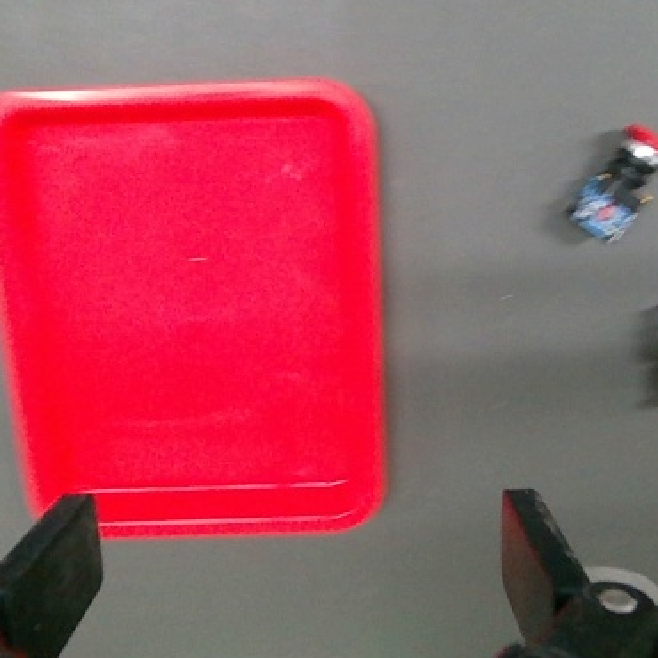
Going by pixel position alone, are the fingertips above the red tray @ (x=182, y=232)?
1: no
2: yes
1: no
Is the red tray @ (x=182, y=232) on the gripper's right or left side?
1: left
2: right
1: left
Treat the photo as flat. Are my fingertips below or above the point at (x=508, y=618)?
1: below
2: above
2: above
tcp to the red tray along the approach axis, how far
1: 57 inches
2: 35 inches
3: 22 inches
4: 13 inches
4: 13 inches
